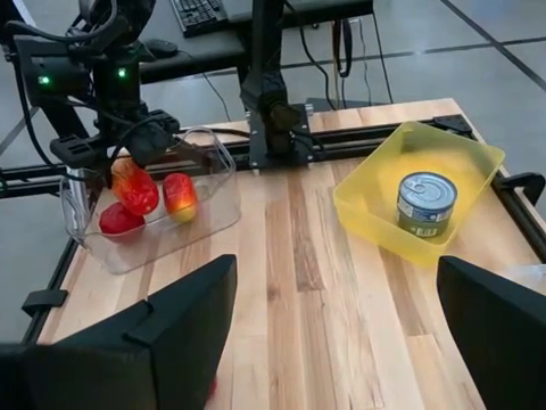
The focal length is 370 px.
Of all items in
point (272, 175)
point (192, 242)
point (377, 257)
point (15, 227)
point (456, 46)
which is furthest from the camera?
point (456, 46)

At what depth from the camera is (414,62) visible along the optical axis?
111.12 inches

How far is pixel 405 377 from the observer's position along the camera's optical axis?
426 mm

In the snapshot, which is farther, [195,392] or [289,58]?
[289,58]

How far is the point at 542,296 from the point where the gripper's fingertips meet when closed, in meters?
0.051

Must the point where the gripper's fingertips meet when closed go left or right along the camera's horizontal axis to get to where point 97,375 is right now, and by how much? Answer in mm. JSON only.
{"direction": "left", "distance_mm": 42}

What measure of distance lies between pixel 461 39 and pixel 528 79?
0.773 m

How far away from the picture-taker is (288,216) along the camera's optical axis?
0.637 m

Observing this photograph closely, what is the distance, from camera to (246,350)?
0.480 m

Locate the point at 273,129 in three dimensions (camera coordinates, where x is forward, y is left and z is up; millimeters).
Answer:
(683, -3, 138)

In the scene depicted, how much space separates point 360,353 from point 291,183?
1.111 feet

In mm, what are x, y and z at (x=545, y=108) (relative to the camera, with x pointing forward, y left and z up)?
(2207, -1734, 613)

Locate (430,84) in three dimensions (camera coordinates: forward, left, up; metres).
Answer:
(2.560, -1.128, 0.858)

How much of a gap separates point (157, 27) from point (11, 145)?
191.2 centimetres

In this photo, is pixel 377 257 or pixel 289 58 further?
pixel 289 58

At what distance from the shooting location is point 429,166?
2.226 ft

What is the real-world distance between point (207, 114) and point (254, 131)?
1.753 meters

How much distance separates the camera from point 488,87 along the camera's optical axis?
8.048ft

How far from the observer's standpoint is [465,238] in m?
0.555

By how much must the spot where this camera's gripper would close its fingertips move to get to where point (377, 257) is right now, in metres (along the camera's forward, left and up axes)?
(0.445, -0.139, -0.061)

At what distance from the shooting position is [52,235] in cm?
189.5

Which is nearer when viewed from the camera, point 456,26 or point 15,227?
point 15,227

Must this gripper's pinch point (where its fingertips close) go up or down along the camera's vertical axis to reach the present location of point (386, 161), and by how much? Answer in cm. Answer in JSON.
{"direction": "up", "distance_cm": 10.0}

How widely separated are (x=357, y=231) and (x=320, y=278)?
10.3cm

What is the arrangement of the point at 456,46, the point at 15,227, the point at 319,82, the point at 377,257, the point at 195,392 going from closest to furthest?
the point at 195,392 < the point at 377,257 < the point at 15,227 < the point at 319,82 < the point at 456,46

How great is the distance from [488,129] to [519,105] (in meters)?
0.371

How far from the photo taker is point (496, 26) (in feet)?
10.196
